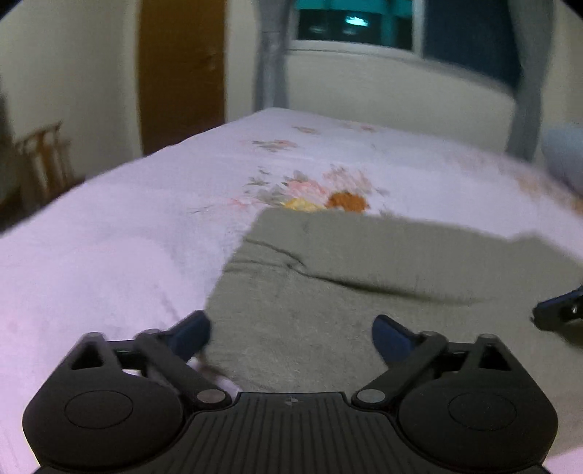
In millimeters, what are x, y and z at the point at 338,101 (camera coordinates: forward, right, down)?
(1468, 279, -932)

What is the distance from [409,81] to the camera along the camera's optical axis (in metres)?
1.310

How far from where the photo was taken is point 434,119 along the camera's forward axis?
1.378 metres

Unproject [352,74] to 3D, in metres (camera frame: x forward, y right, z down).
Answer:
(1.372, 0.359, -1.090)

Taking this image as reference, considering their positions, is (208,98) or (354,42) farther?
(208,98)

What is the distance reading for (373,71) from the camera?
1.334 meters

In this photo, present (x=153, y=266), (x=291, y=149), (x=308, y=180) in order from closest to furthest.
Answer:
(x=153, y=266)
(x=308, y=180)
(x=291, y=149)

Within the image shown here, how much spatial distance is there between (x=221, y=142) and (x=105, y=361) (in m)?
0.568

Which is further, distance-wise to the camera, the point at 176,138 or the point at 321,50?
the point at 176,138

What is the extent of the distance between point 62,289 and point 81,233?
0.092 m

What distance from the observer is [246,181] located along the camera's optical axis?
0.377 metres

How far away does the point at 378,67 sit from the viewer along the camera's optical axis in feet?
4.309

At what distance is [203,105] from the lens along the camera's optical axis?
5.327 ft

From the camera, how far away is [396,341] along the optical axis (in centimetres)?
11.2

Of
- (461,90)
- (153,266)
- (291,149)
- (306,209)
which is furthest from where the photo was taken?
(461,90)

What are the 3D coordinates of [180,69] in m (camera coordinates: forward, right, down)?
(1.497, -0.798, -1.315)

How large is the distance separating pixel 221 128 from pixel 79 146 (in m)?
1.511

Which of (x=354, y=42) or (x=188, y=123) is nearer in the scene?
(x=354, y=42)

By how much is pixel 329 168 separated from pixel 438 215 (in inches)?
8.14

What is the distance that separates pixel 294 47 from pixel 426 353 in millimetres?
1855

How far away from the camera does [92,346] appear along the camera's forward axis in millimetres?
75

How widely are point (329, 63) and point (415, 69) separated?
1.759 feet

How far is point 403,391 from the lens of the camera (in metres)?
0.065
